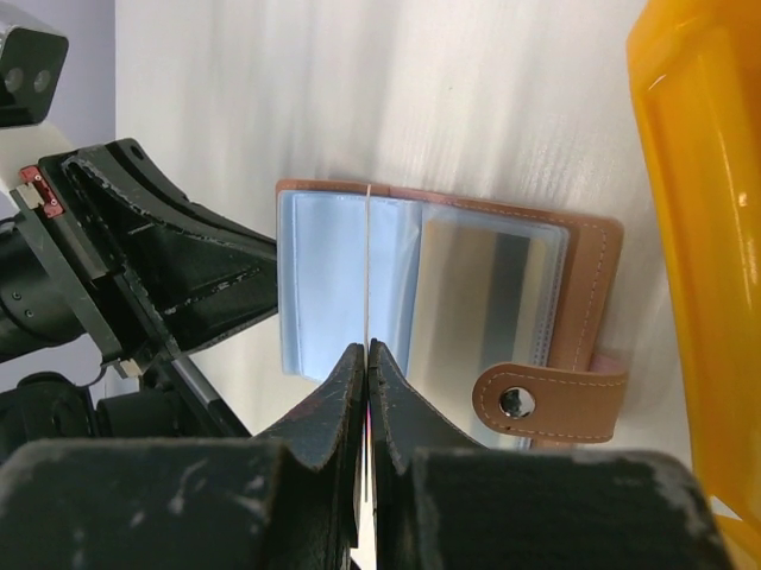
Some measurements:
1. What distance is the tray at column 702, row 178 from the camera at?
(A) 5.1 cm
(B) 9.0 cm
(B)
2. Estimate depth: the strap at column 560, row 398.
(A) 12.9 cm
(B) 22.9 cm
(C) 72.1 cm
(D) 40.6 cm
(A)
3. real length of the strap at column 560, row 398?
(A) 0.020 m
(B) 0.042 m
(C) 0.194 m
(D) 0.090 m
(B)
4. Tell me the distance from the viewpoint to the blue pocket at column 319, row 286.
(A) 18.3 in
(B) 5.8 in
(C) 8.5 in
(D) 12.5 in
(C)
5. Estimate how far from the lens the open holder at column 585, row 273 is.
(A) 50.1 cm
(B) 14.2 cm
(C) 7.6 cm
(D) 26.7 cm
(B)
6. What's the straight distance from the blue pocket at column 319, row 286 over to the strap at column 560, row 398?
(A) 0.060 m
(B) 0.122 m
(B)
